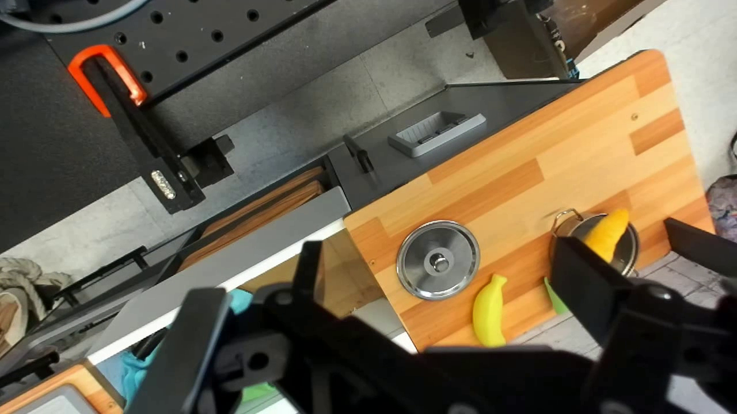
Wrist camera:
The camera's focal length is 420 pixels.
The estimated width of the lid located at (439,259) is 9.3 cm.
